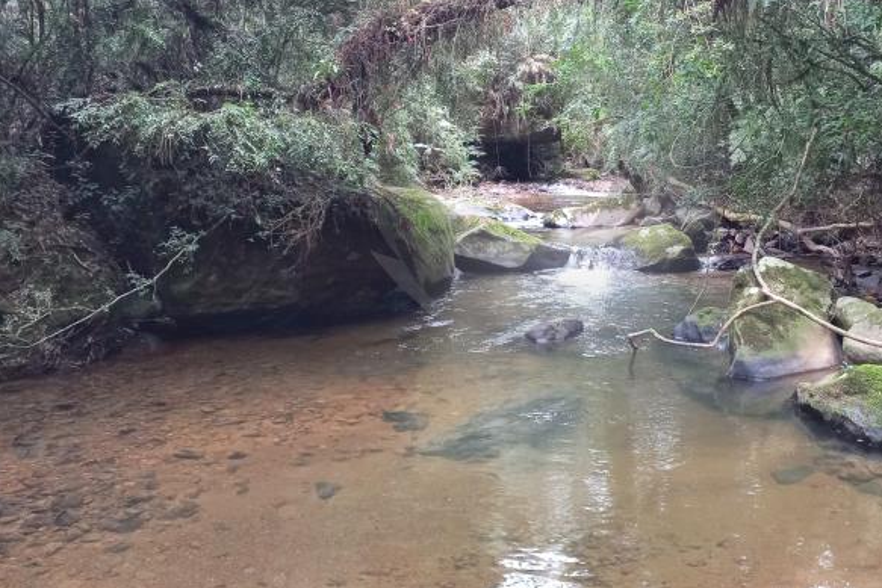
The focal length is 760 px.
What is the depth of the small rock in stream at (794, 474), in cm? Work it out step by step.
Endpoints: (773, 479), (815, 467)
Real size ≈ 26.4 cm
Apparent size = √((815 − 773)² + (479 − 467)²) = 44 px
Depth = focal length × real size ÷ apparent size = 760 × 26.4 ÷ 44 = 456.0 cm
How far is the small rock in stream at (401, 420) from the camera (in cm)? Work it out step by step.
Endpoints: (382, 420), (424, 420)
Real size ≈ 31.0 cm
Apparent size = 424 − 382 = 42 px
Depth = focal length × real size ÷ apparent size = 760 × 31.0 ÷ 42 = 561.0 cm
